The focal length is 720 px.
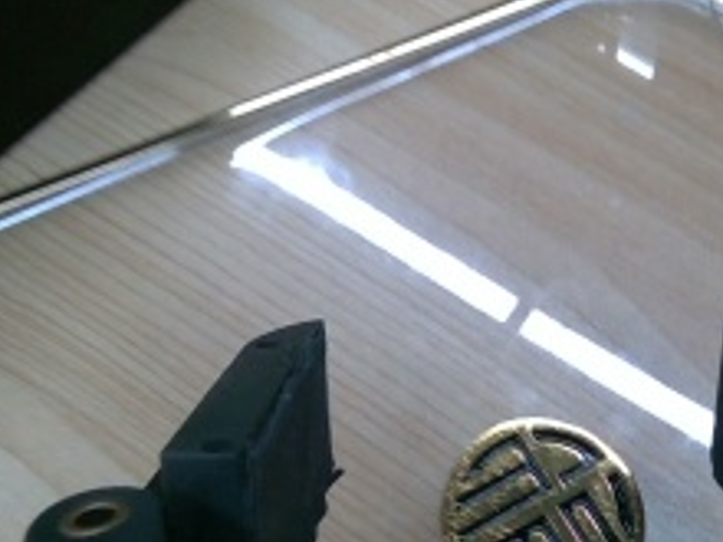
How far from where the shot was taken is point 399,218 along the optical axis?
17.3cm

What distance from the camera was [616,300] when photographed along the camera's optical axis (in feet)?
0.516

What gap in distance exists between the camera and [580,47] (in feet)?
0.638

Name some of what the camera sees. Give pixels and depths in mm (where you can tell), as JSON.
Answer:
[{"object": "round gold knob", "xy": [543, 520], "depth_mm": 109}, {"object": "clear lid", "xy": [261, 234]}]

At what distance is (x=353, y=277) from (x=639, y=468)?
2.97 inches

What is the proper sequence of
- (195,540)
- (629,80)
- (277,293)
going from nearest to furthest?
(195,540) → (277,293) → (629,80)

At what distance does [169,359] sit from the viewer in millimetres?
161

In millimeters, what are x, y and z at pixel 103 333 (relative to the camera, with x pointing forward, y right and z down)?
(165, -56, 14)

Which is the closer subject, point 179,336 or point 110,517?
point 110,517

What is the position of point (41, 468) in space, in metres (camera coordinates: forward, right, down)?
(0.151, -0.064, 0.040)

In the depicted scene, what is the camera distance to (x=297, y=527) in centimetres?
8.1

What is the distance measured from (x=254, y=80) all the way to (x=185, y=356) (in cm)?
7.9

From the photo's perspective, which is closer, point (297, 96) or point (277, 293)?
point (277, 293)

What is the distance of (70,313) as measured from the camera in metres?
0.168

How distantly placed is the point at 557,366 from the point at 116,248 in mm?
105

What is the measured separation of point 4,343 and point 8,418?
18 millimetres

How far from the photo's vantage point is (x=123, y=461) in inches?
5.92

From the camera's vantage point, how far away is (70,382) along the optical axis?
16.0 centimetres
